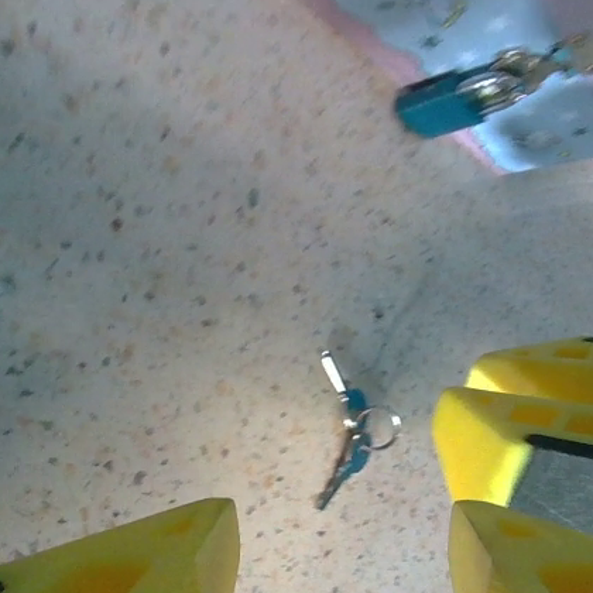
Tell me how far the end effector's fingertips are from the key at (356, 459). 9.1 centimeters
How far away from the fingertips is the bluish padlock at (456, 99)? 15.3 centimeters
